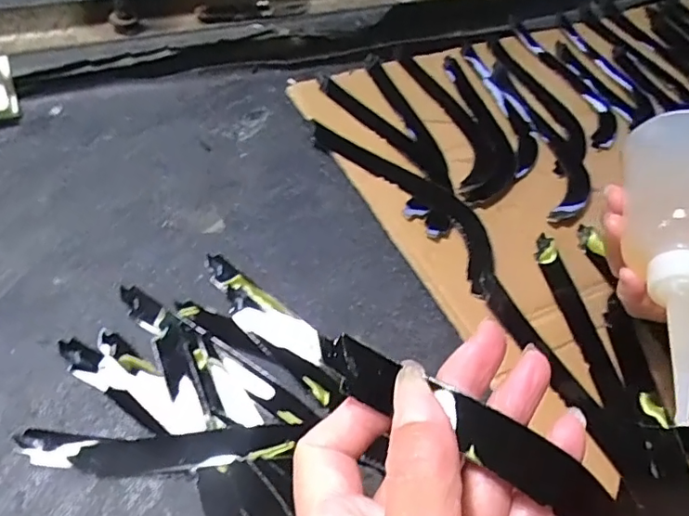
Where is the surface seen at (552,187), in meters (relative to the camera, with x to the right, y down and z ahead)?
(0.167, -0.057, 0.437)

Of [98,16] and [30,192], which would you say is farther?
[98,16]

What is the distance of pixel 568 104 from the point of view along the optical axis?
522mm

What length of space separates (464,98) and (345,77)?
0.114 metres

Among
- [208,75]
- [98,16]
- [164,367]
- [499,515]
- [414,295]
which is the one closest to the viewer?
[499,515]

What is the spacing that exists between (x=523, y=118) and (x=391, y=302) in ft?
0.790

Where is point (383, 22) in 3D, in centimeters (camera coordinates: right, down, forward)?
(4.0, -24.6, 56.6)

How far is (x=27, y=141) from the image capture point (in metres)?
0.442

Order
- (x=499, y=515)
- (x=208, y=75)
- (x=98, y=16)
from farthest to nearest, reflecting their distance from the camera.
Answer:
(x=208, y=75)
(x=98, y=16)
(x=499, y=515)

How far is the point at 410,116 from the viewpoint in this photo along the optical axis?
0.482 metres

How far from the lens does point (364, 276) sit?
0.376 m

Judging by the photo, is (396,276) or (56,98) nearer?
(396,276)

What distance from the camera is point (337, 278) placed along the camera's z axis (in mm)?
374

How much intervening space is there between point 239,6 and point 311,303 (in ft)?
1.049

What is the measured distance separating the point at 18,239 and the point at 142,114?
164 mm

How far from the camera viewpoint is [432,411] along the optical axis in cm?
16.4

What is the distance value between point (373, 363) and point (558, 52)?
520mm

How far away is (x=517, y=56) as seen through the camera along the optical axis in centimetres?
57.3

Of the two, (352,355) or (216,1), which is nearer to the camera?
(352,355)

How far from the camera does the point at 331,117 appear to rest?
0.479 meters

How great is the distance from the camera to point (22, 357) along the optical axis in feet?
1.054

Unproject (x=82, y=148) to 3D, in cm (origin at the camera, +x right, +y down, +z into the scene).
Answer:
(-21.2, -8.8, 43.8)

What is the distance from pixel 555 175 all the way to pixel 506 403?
1.046ft
